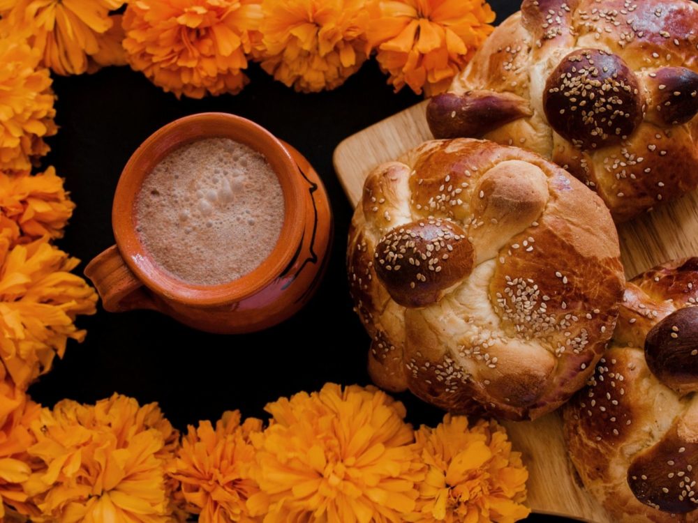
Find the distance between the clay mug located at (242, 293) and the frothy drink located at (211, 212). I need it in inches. about 1.7 inches
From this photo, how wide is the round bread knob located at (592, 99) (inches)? about 1.7 inches
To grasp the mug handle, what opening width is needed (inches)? about 0.7 inches
